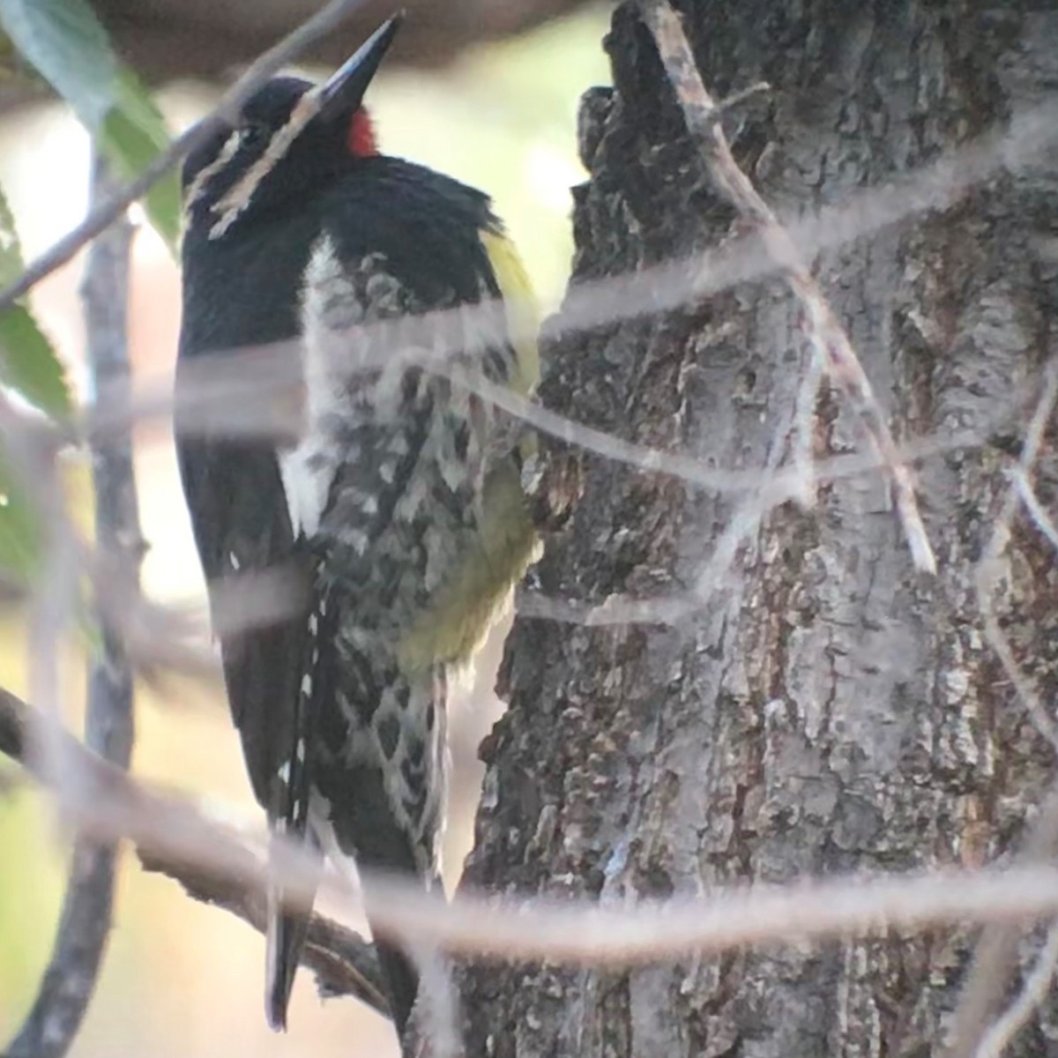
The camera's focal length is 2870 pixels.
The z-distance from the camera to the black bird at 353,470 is 0.534 meters.
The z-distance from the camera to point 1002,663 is 0.419 meters.
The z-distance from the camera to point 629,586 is 0.451 meters.
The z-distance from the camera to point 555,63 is 0.623 meters.
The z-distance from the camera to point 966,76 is 0.445 meters.
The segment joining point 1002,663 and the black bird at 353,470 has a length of 0.156 meters.
